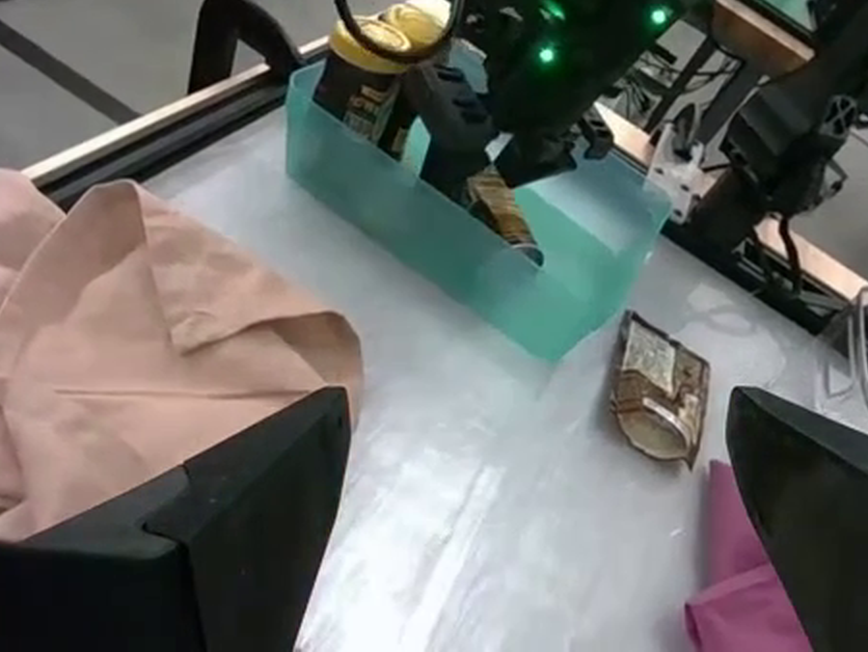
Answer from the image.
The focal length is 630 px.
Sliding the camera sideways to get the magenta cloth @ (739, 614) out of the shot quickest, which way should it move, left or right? left
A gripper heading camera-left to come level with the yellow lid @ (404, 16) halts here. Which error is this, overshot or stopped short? stopped short
